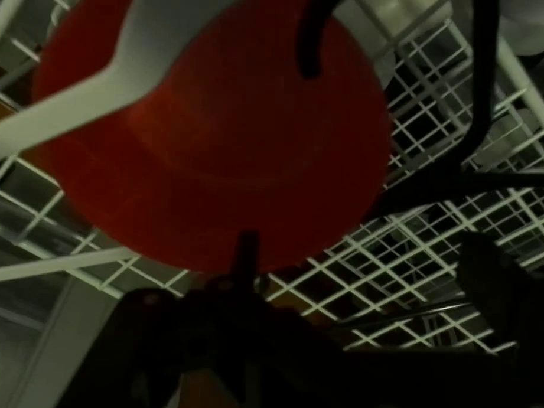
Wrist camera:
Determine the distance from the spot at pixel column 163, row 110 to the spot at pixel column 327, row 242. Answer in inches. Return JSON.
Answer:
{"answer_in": 3.2}
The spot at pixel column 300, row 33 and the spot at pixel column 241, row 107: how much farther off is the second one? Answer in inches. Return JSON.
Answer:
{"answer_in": 0.8}
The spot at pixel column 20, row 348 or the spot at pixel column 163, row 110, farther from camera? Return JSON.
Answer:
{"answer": "spot at pixel column 20, row 348"}
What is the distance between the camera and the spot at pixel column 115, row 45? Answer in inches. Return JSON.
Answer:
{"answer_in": 5.2}
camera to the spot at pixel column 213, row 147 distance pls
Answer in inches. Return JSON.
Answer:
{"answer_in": 6.1}
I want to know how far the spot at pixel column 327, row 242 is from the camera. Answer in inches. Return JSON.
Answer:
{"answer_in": 6.8}
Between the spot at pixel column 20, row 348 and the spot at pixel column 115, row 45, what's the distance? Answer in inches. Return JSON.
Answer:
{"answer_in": 55.6}
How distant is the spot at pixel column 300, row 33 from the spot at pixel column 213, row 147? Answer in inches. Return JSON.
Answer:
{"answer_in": 2.0}
